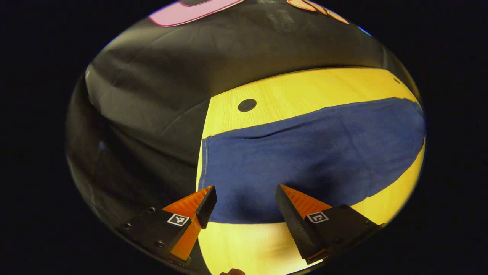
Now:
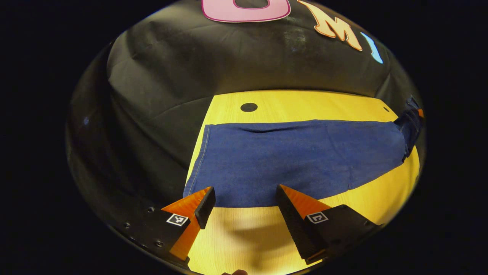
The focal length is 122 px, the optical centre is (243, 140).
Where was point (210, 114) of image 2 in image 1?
[208, 122]
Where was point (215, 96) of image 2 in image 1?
[212, 98]
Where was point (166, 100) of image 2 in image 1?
[167, 114]
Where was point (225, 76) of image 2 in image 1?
[212, 79]
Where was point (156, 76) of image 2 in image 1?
[149, 97]
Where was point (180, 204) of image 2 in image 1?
on the gripper
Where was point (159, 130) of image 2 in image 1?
[170, 141]
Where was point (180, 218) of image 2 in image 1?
on the gripper
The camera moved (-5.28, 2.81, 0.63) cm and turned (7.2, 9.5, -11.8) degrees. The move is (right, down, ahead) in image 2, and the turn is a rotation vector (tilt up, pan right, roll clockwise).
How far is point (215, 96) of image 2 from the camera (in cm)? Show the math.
In image 1: (212, 98)
Lens distortion: too large to triangulate
Depth by eye ≈ 39.0 cm
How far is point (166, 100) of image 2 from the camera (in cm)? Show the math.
In image 1: (167, 114)
Lens distortion: too large to triangulate
Depth by eye ≈ 32.4 cm
